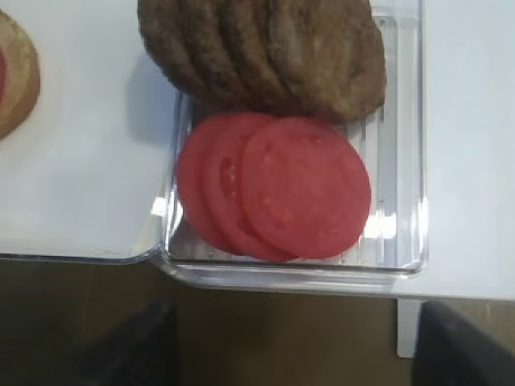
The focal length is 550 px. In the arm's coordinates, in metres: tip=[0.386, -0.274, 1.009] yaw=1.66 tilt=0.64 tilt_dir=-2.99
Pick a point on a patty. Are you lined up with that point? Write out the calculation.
Patty: pixel (324, 35)
Spot straight below the gripper: (314, 368)
Offset right in the picture ≈ 0.010 m
Offset up in the picture ≈ 0.175 m
Picture right, in the arm's axes = (cos(yaw), sin(yaw)) = (cos(1.66), sin(1.66)) = (-0.089, 0.996)
Picture up, in the arm's axes = (-sin(yaw), cos(yaw)) = (-0.996, -0.089)
Move = offset right × picture right + offset up × picture up = 0.010 × (-0.089, 0.996) + 0.175 × (-0.996, -0.089) = (-0.175, -0.006) m
Goal = tip + move = (0.386, -0.274) + (-0.175, -0.006) = (0.211, -0.280) m
Distance to move = √((-0.175)² + (-0.006)²) = 0.175 m
Lined up (within 0.02 m)? 0.175 ≥ 0.02, so no
